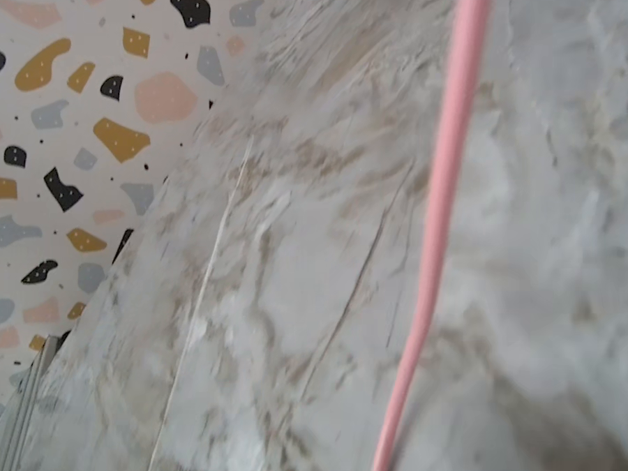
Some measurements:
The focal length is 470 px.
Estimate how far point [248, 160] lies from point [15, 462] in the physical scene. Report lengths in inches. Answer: approximately 14.6 inches
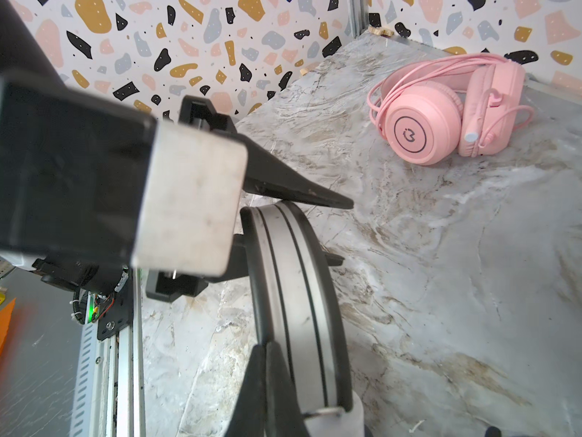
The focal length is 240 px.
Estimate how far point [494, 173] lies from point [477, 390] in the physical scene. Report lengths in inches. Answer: approximately 9.7 inches
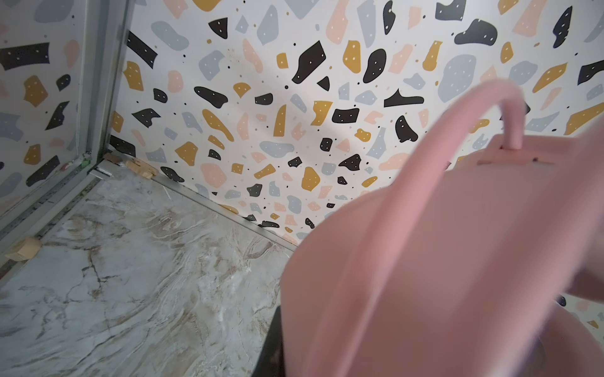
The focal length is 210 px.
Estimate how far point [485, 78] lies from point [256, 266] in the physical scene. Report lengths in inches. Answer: approximately 20.2 inches
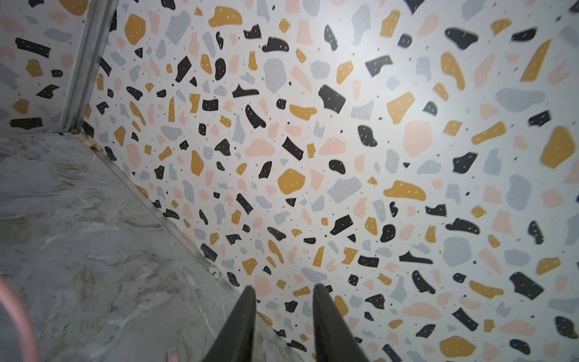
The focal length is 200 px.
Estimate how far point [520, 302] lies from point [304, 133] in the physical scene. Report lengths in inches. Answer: approximately 20.7 inches
